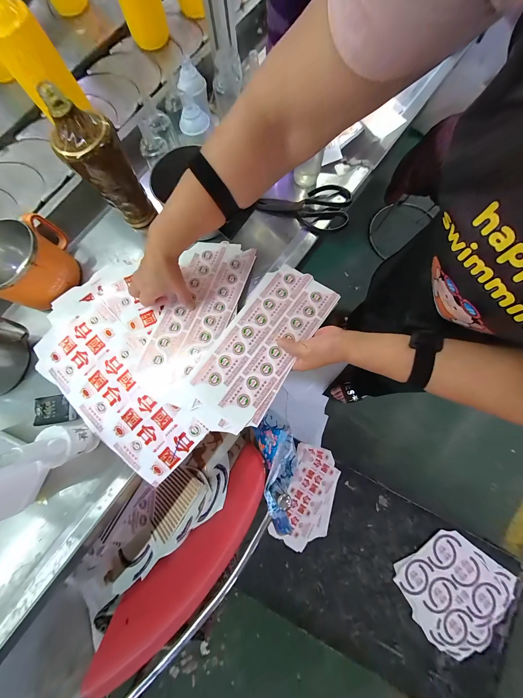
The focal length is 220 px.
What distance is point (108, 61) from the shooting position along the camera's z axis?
0.529 m

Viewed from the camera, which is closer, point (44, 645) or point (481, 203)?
point (481, 203)

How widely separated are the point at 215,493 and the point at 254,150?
1.877ft

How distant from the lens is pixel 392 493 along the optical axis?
868 millimetres

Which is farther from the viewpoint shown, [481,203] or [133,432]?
[133,432]

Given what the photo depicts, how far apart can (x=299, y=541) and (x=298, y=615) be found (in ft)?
0.718

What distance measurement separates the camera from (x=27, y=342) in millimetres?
440

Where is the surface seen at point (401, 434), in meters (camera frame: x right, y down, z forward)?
(0.619, 0.378, 0.987)

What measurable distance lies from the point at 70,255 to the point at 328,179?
57.7 centimetres

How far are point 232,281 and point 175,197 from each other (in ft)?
0.555

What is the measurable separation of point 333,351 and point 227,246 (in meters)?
0.299

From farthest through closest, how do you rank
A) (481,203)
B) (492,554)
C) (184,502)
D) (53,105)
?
(492,554) > (184,502) > (53,105) > (481,203)

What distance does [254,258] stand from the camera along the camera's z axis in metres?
0.446

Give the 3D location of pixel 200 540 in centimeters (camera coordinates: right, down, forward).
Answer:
(-11.0, 34.5, 40.1)

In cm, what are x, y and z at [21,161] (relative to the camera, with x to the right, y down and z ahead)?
(-53.3, -41.5, 49.4)

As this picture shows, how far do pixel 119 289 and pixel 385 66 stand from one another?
1.515 feet

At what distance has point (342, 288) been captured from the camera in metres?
1.150

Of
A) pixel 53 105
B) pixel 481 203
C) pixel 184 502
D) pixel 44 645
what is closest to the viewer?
pixel 481 203

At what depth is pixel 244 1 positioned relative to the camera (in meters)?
0.530

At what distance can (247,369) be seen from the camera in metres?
0.379

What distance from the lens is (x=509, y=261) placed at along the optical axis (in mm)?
180

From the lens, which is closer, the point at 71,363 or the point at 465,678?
the point at 71,363

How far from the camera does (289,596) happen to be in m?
0.791
